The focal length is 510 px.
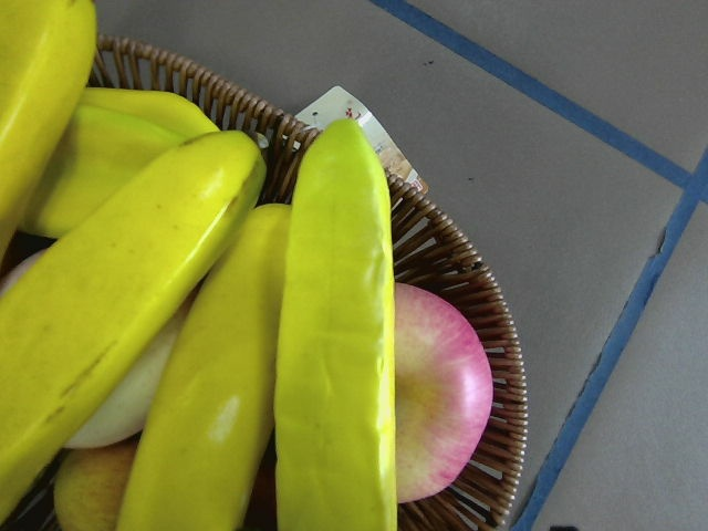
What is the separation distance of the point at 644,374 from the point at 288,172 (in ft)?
0.692

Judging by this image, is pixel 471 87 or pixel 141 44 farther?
pixel 471 87

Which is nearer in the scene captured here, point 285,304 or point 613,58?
point 285,304

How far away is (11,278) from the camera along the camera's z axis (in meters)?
0.176

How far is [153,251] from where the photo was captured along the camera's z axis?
150 millimetres

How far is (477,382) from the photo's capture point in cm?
18.0

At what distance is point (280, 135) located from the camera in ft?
0.715

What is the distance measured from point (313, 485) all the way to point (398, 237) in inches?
4.85

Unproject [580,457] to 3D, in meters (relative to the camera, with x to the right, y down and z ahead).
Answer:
(0.116, 0.100, 0.263)

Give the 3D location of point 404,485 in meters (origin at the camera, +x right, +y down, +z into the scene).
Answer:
(0.017, 0.077, 0.177)

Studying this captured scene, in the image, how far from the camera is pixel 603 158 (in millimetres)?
272

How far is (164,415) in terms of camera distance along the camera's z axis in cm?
15.8

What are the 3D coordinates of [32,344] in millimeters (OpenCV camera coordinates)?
(-90, 23, 142)

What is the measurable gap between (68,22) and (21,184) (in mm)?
53

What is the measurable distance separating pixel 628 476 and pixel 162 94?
28.9 centimetres

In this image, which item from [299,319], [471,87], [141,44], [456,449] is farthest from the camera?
[471,87]

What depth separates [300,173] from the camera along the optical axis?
172mm

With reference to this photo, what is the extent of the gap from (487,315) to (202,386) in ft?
0.410

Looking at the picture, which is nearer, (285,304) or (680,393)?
(285,304)

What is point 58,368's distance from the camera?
14.2 centimetres

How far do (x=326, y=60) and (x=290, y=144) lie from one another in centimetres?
7.1

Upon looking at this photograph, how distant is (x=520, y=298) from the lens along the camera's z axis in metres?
0.265

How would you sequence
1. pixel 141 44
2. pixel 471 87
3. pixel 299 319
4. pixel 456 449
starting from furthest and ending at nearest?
1. pixel 471 87
2. pixel 141 44
3. pixel 456 449
4. pixel 299 319
